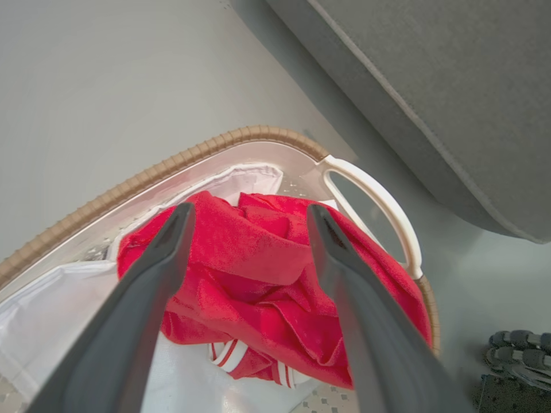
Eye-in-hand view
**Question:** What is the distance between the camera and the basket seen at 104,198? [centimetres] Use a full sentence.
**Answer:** From the lens, the basket seen at 104,198 is about 18.9 centimetres away.

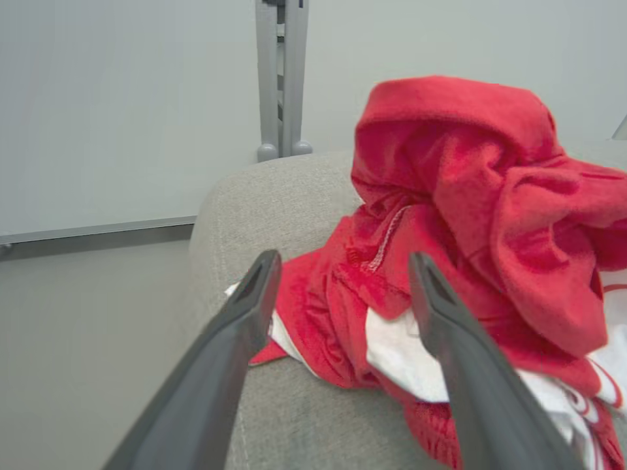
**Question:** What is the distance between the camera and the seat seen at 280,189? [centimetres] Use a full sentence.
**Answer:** From the lens, the seat seen at 280,189 is about 32.7 centimetres away.

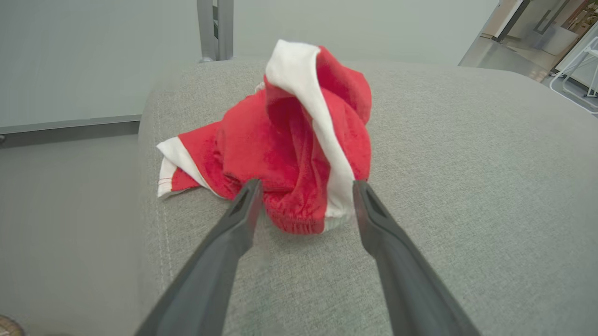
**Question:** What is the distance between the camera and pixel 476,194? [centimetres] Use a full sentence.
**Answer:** From the lens, pixel 476,194 is about 22.2 centimetres away.

